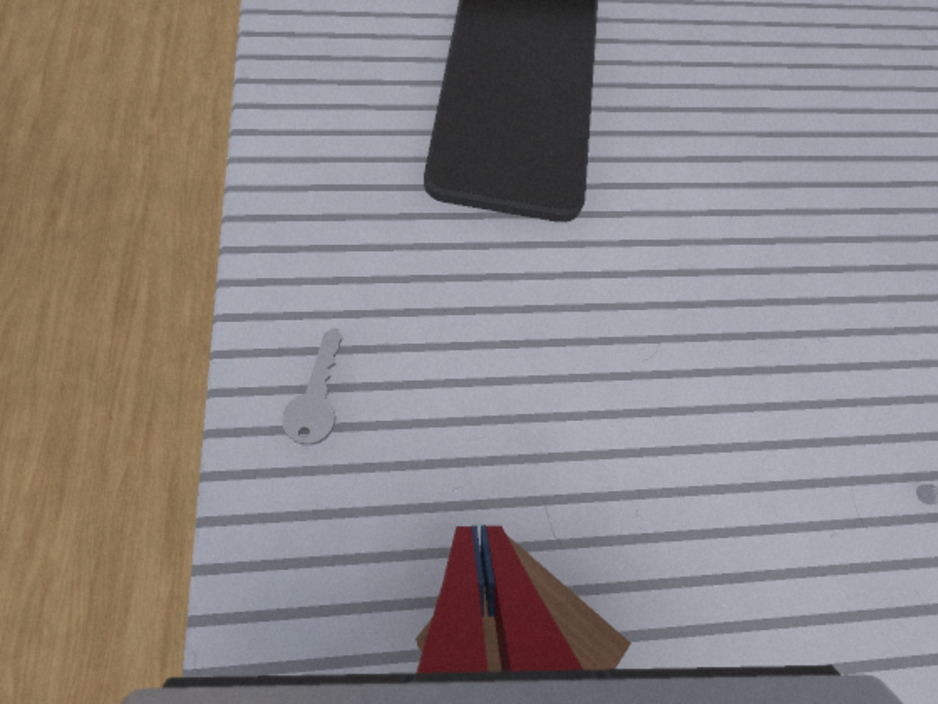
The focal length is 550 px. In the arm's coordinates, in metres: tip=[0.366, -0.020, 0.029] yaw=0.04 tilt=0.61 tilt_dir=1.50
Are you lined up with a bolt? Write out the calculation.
Bolt: at (937, 493)
Where the gripper would land, going straight down: (468, 544)
Offset right in the image ≈ 0.169 m
Offset up in the image ≈ 0.015 m
Image right, in the arm's axes = (cos(yaw), sin(yaw)) = (cos(0.04), sin(0.04)) = (0.999, 0.040)
Image up, in the arm's axes = (-sin(yaw), cos(yaw)) = (-0.040, 0.999)
Move = offset right × image right + offset up × image up = 0.169 × (0.999, 0.040) + 0.015 × (-0.040, 0.999) = (0.168, 0.022) m
New position = tip + move = (0.366, -0.020) + (0.168, 0.022) = (0.534, 0.002) m
Distance to move = √(0.168² + 0.022²) = 0.169 m
Lined up (within 0.02 m)? 0.169 ≥ 0.02, so no
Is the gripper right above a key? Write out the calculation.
Key: at (314, 401)
Where the gripper would land, going straight down: (468, 544)
Offset right in the image ≈ -0.053 m
Offset up in the image ≈ 0.048 m
Image right, in the arm's axes = (cos(yaw), sin(yaw)) = (cos(0.04), sin(0.04)) = (0.999, 0.040)
Image up, in the arm's axes = (-sin(yaw), cos(yaw)) = (-0.040, 0.999)
Move = offset right × image right + offset up × image up = -0.053 × (0.999, 0.040) + 0.048 × (-0.040, 0.999) = (-0.055, 0.046) m
New position = tip + move = (0.366, -0.020) + (-0.055, 0.046) = (0.311, 0.026) m
Distance to move = √((-0.055)² + 0.046²) = 0.072 m
Lined up (within 0.02 m)? 0.072 ≥ 0.02, so no
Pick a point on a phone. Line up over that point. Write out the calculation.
Phone: at (516, 98)
Where the gripper would land, going straight down: (468, 544)
Offset right in the image ≈ 0.028 m
Offset up in the image ≈ 0.190 m
Image right, in the arm's axes = (cos(yaw), sin(yaw)) = (cos(0.04), sin(0.04)) = (0.999, 0.040)
Image up, in the arm's axes = (-sin(yaw), cos(yaw)) = (-0.040, 0.999)
Move = offset right × image right + offset up × image up = 0.028 × (0.999, 0.040) + 0.190 × (-0.040, 0.999) = (0.020, 0.191) m
New position = tip + move = (0.366, -0.020) + (0.020, 0.191) = (0.386, 0.171) m
Distance to move = √(0.020² + 0.191²) = 0.192 m
Lined up already (within 0.02 m)? 0.192 ≥ 0.02, so no
